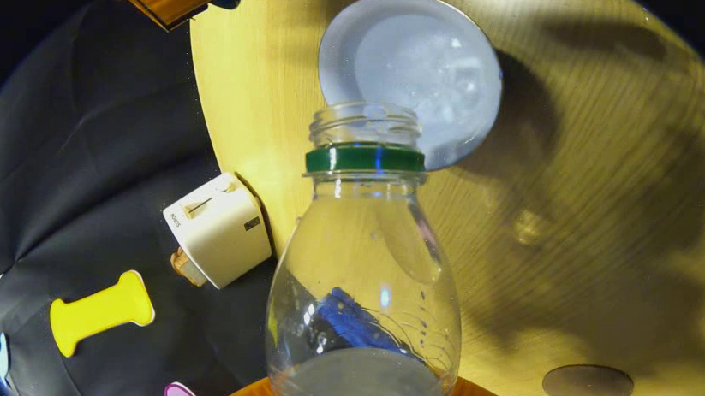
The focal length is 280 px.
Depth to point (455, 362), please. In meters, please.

About 0.072 m from the camera.

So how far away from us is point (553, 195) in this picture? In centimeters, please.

11.8 cm from the camera.

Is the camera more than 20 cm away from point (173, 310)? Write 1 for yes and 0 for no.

1

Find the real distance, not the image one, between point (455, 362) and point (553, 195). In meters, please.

Approximately 0.109 m.

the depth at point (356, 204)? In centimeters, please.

It's roughly 7.6 cm from the lens.

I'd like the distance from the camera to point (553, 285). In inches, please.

It's 5.4 in away.

